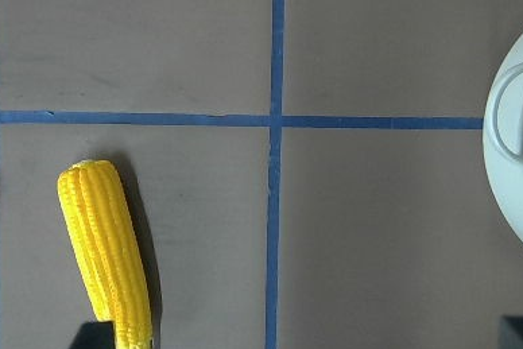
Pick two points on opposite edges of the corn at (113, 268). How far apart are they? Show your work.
True size ≈ 4.7 cm
Endpoints: (82, 277), (140, 261)
Apparent size = √((140 − 82)² + (277 − 261)²) = 60 px
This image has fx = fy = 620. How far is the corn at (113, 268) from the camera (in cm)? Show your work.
Distance from the camera = focal length × true size ÷ apparent size = 620 × 4.7 ÷ 60 = 48.6 cm
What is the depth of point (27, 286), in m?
0.538
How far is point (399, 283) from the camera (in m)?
0.534
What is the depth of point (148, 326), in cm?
51.3
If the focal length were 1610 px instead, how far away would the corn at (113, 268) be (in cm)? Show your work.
Distance from the camera = focal length × true size ÷ apparent size = 1610 × 4.7 ÷ 60 = 126.1 cm
